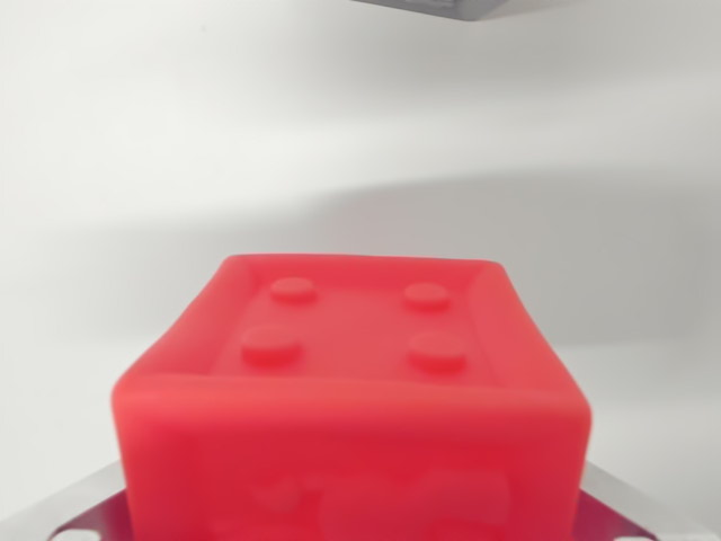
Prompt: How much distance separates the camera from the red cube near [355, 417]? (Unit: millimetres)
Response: 68

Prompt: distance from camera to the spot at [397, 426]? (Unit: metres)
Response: 0.068

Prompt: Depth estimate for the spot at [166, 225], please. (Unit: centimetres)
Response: 18.0

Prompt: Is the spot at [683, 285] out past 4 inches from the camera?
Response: Yep.

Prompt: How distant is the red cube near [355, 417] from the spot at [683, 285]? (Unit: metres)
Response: 0.156

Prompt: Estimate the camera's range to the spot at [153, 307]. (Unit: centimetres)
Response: 18.8

